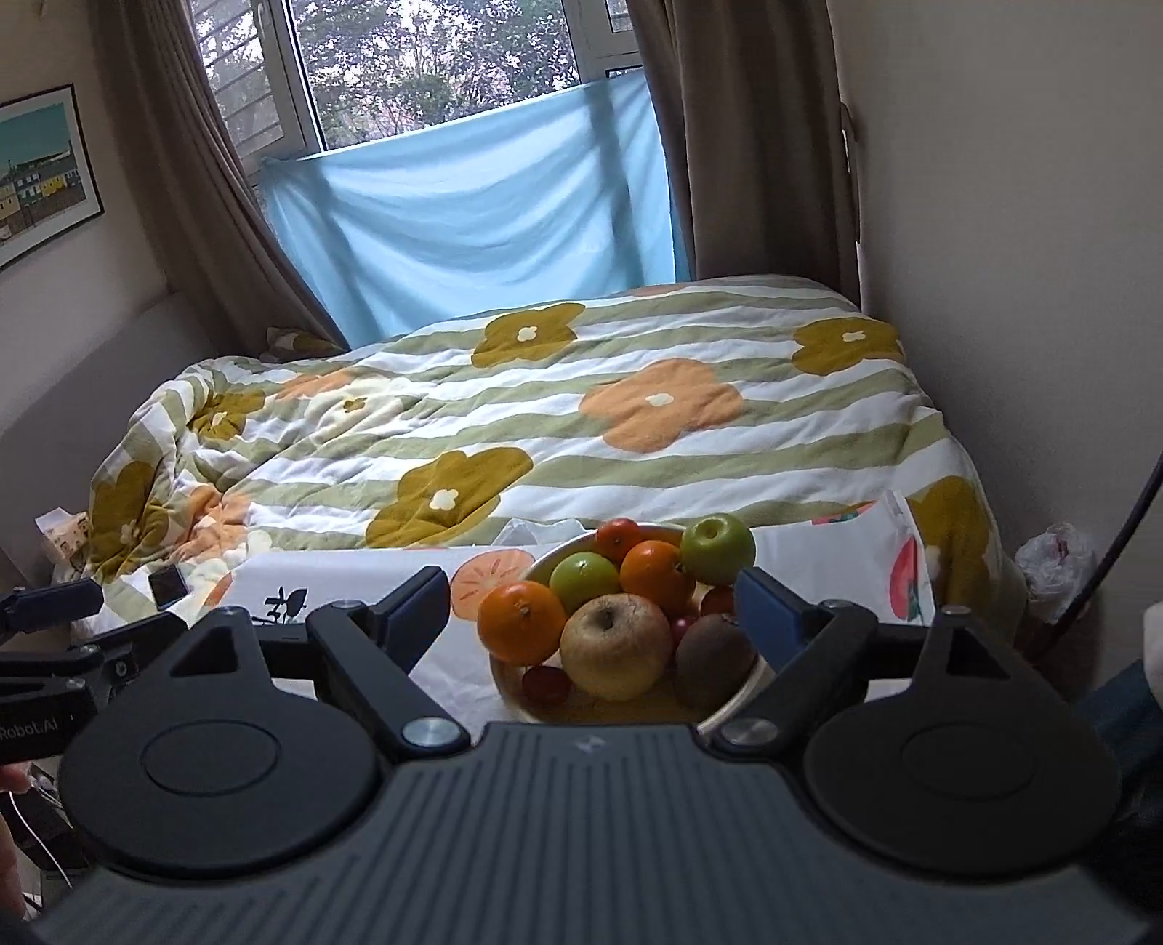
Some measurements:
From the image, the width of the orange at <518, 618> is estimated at 0.058 m.
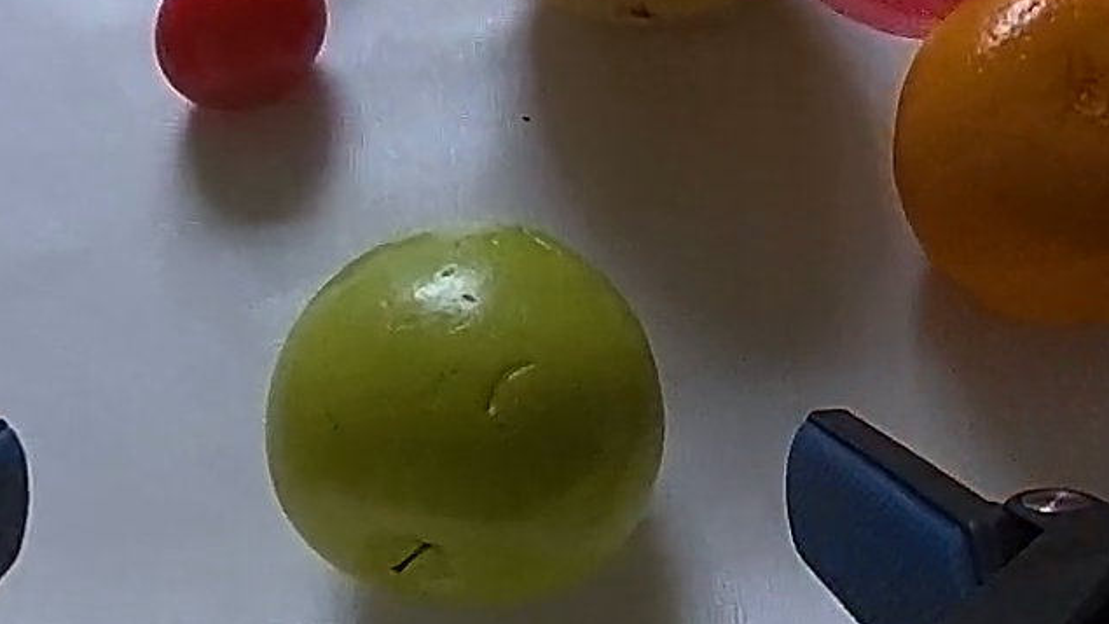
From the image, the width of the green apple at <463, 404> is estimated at 0.053 m.
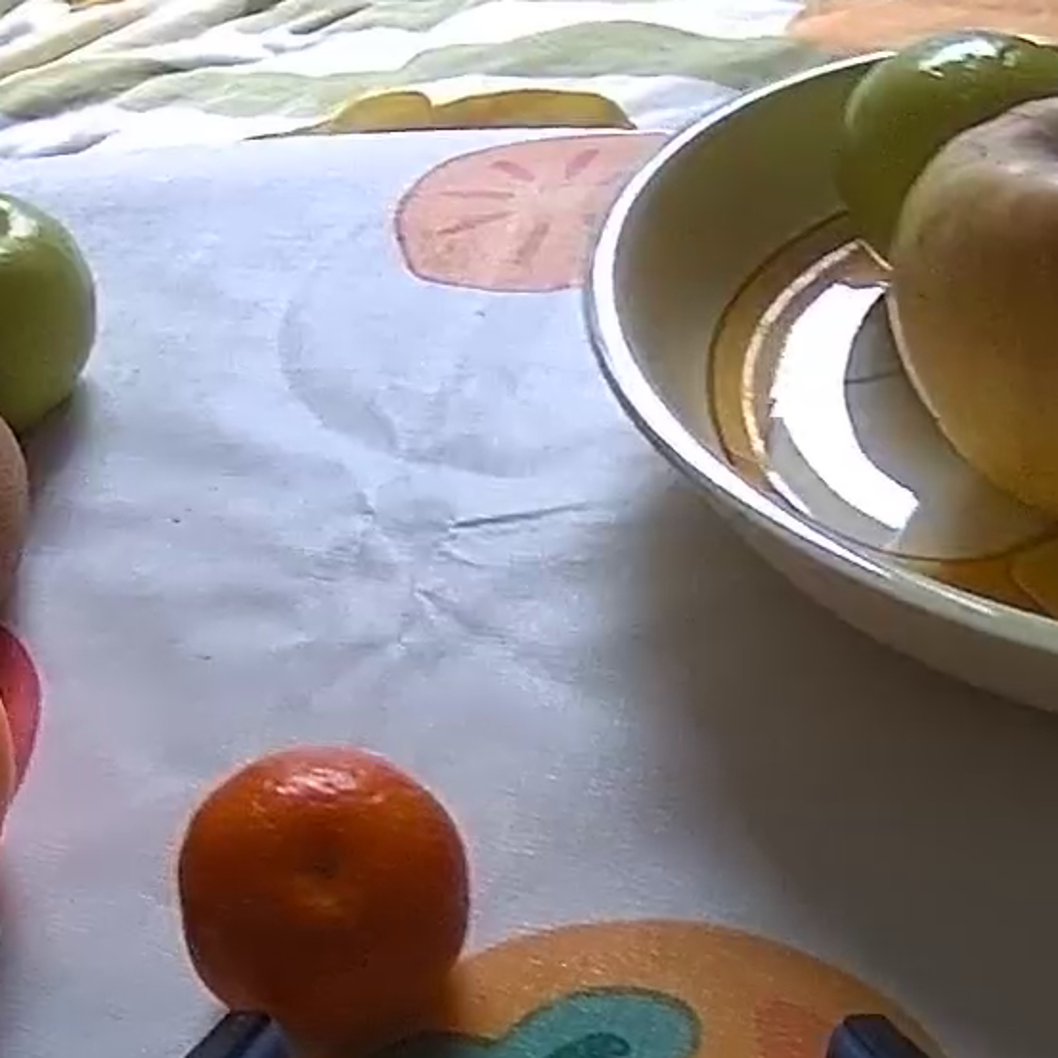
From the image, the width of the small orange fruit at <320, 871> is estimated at 0.036 m.
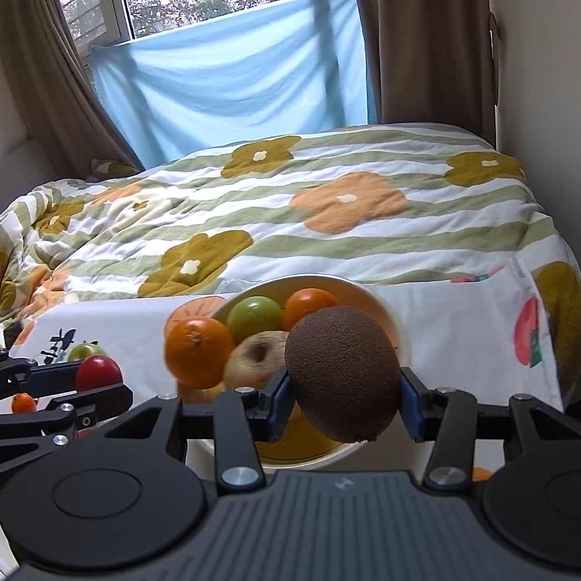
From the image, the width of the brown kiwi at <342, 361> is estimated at 0.039 m.
